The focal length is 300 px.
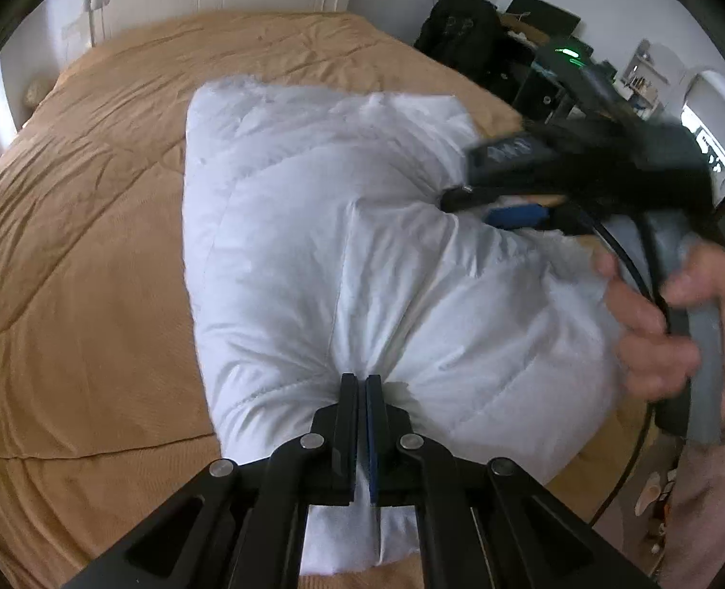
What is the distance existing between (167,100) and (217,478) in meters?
0.664

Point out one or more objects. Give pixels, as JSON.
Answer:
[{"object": "wide bed", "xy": [103, 234]}, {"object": "puffy white padded coat", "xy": [347, 234]}]

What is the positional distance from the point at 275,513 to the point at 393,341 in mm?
85

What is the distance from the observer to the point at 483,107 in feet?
1.848

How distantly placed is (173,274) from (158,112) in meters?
0.417

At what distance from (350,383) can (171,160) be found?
36.1cm

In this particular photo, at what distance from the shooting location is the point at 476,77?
1.087 meters

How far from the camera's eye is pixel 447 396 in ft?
0.363

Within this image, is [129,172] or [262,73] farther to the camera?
[262,73]

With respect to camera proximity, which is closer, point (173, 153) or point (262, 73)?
point (173, 153)

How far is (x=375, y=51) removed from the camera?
66.3 cm

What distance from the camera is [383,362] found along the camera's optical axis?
0.395 feet

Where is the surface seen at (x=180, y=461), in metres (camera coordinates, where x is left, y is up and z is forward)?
(0.123, -0.111, 0.147)

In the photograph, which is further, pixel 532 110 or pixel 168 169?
pixel 532 110

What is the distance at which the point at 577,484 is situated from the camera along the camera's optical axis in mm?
197

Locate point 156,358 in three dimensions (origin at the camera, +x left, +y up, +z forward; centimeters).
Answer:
(15.6, -4.7, 18.0)

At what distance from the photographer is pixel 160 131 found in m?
0.330

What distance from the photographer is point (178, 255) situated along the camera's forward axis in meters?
0.232
